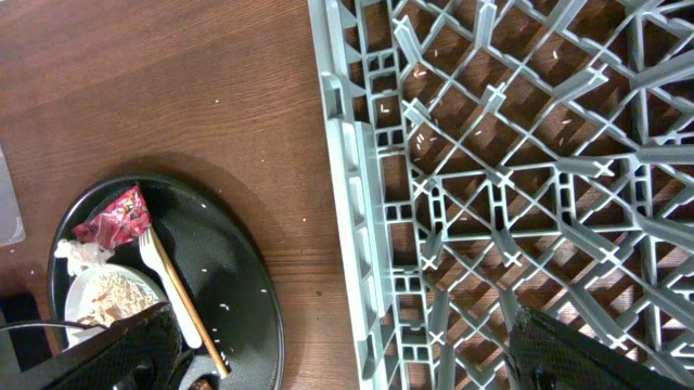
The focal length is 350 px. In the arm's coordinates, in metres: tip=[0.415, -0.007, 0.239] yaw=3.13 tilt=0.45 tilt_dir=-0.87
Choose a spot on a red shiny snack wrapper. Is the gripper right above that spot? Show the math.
Red shiny snack wrapper: pixel (121, 222)
Going straight down, the gripper lands at: (424, 211)
Error right in the picture ≈ -0.358 m
Error up in the picture ≈ -0.031 m
Picture right, in the arm's axes = (cos(yaw), sin(yaw)) = (cos(3.13), sin(3.13)) = (-1.000, 0.012)
Picture up, in the arm's axes = (-sin(yaw), cos(yaw)) = (-0.012, -1.000)
Move = error right · picture right + error up · picture up = -0.358 · (-1.000, 0.012) + (-0.031) · (-0.012, -1.000) = (0.358, 0.027) m
Target = tip + move = (0.415, -0.007) + (0.358, 0.027) = (0.773, 0.020) m
Length of the move = √(0.358² + 0.027²) = 0.359 m
Lined up (within 0.02 m)? 0.359 ≥ 0.02, so no
